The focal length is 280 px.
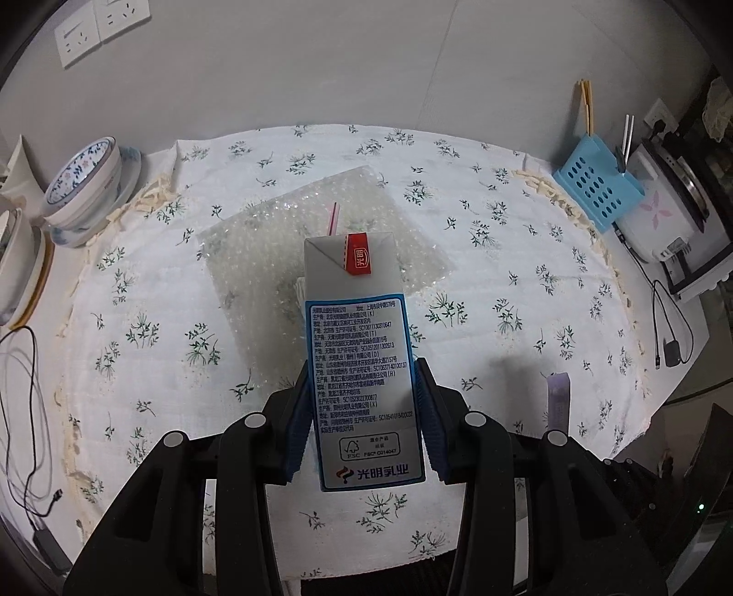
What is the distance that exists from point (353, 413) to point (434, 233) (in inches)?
10.44

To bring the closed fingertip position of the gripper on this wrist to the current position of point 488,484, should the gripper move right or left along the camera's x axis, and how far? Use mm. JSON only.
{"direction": "right", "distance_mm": 29}

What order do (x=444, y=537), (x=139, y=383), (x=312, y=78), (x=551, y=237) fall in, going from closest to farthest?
(x=444, y=537)
(x=139, y=383)
(x=312, y=78)
(x=551, y=237)

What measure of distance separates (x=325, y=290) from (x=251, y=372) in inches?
6.17

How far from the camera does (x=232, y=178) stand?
1.024ft

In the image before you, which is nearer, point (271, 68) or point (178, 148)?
point (271, 68)

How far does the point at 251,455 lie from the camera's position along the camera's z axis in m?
0.062

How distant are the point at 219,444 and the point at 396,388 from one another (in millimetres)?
65

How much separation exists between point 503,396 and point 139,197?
18.99 inches

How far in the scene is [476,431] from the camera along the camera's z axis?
0.068 meters

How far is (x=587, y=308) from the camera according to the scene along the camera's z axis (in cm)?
31.3

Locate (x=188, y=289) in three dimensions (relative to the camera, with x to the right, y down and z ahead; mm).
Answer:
(-178, -12, 248)

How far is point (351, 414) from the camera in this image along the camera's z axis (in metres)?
0.097

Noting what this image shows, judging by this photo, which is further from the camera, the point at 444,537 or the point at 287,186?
the point at 287,186

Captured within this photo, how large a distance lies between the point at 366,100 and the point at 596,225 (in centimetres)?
46.9

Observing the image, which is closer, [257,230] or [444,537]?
[444,537]

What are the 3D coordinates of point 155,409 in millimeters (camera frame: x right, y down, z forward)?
(-196, 101, 197)

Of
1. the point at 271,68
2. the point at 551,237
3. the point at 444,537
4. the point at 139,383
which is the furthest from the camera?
the point at 551,237

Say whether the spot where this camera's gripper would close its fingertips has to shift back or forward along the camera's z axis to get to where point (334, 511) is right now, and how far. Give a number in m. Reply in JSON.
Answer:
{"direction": "forward", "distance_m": 0.060}

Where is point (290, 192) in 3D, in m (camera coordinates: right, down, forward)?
(-0.087, -0.130, 0.312)

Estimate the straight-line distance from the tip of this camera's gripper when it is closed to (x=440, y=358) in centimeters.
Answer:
14.7

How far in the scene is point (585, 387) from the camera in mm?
265

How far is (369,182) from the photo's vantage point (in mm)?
335

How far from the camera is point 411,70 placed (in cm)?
29.2

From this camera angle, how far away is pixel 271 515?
0.180m

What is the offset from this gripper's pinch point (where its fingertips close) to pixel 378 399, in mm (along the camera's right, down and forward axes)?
(6, 1, -31)

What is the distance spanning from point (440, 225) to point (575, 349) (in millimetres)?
238
